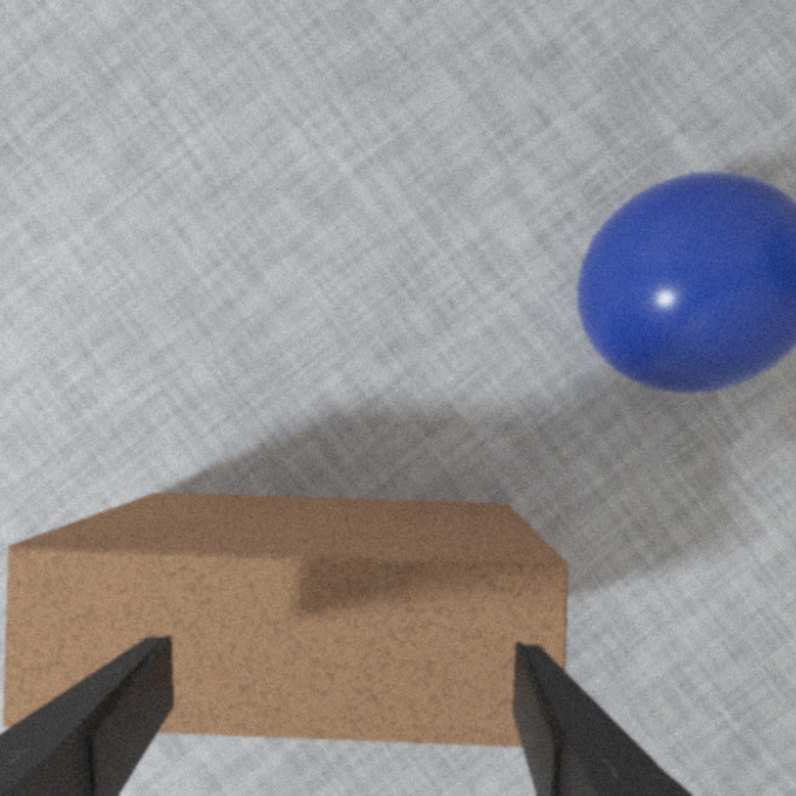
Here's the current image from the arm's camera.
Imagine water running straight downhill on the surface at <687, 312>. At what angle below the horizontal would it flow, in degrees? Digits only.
37
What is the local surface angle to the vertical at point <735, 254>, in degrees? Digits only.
81
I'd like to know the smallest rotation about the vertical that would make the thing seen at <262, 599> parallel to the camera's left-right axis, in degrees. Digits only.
2
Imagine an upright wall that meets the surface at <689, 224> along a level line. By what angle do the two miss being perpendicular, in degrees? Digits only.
35
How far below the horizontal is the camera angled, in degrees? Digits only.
89
